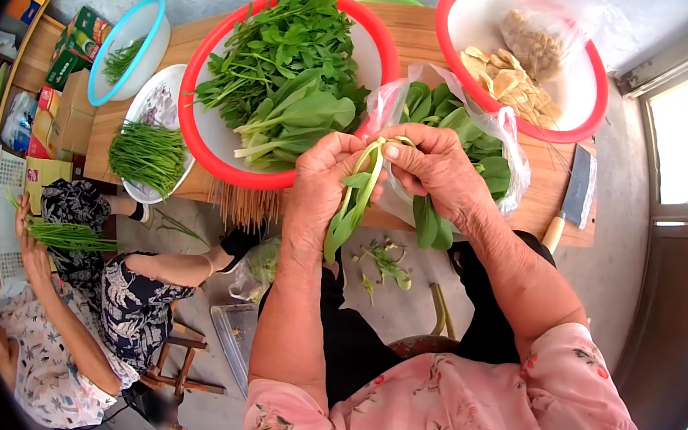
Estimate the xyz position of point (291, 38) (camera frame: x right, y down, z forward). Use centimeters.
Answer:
(-8.5, -26.1, 33.3)

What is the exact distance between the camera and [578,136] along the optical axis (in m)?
0.293

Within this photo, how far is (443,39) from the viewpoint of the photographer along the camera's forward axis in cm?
32.7

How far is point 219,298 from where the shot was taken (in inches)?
32.95

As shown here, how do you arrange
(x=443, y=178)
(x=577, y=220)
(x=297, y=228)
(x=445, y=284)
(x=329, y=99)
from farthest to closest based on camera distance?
1. (x=445, y=284)
2. (x=577, y=220)
3. (x=329, y=99)
4. (x=297, y=228)
5. (x=443, y=178)

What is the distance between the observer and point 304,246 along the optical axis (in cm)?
25.8

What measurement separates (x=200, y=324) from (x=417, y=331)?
767 mm

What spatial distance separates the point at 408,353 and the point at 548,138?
1.473 feet

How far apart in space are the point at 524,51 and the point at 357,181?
1.528 ft

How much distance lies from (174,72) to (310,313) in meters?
0.692

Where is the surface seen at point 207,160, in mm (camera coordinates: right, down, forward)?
(-211, -79, 368)

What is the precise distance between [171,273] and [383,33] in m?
0.571

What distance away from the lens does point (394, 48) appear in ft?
1.149

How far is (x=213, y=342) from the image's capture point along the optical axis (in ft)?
2.763

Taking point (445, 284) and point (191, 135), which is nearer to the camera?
point (191, 135)

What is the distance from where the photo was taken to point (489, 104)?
31.8 centimetres

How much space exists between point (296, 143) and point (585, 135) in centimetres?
46.7

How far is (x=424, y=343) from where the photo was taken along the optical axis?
0.465 meters

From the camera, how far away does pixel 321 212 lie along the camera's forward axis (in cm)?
24.9

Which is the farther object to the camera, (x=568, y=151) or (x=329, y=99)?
(x=568, y=151)

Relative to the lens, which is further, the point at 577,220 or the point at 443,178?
the point at 577,220

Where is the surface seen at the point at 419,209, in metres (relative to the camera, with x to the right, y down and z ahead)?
(0.084, -0.006, 0.291)

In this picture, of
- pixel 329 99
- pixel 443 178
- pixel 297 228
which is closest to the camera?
pixel 443 178
